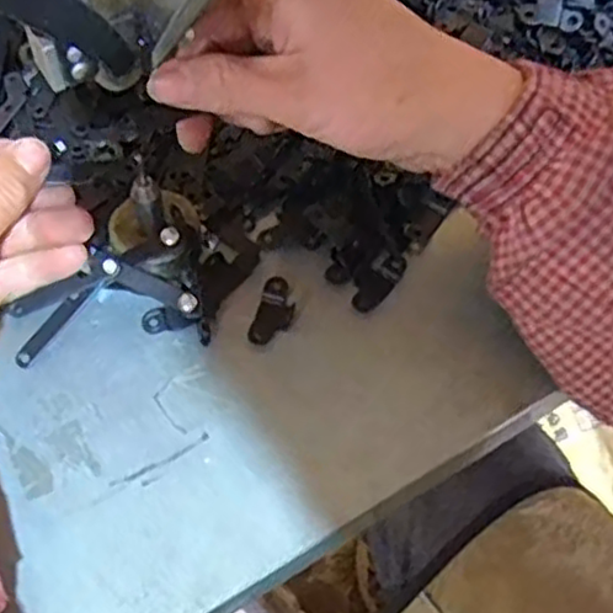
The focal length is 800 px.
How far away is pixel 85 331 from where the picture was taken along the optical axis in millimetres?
343

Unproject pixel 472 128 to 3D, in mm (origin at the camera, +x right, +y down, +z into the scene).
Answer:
(58, -62, 282)

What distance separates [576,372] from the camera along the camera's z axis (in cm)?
31.9

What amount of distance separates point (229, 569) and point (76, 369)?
0.106m

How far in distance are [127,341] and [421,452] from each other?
5.20 inches

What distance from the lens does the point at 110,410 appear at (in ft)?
1.070

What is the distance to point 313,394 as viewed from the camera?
0.335 m

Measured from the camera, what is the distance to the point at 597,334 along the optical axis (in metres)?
0.306

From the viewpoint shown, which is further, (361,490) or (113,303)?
(113,303)

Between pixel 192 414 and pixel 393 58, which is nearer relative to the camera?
pixel 393 58

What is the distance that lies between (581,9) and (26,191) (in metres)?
0.289

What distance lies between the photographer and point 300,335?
347 millimetres

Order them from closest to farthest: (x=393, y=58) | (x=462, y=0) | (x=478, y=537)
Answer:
(x=393, y=58), (x=462, y=0), (x=478, y=537)

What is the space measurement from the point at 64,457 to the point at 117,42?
16.2cm

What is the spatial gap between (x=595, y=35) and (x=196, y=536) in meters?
0.307

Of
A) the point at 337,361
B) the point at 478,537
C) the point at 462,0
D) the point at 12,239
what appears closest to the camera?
the point at 12,239

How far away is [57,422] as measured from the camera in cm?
32.2

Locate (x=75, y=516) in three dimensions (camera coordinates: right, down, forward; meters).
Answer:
(-0.089, 0.081, 0.304)

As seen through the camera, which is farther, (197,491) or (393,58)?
(197,491)

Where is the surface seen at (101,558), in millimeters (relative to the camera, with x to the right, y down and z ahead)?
(-77, 95, 296)

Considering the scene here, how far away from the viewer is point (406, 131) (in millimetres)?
288

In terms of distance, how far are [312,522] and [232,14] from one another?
0.646ft

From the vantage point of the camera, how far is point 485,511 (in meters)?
0.521
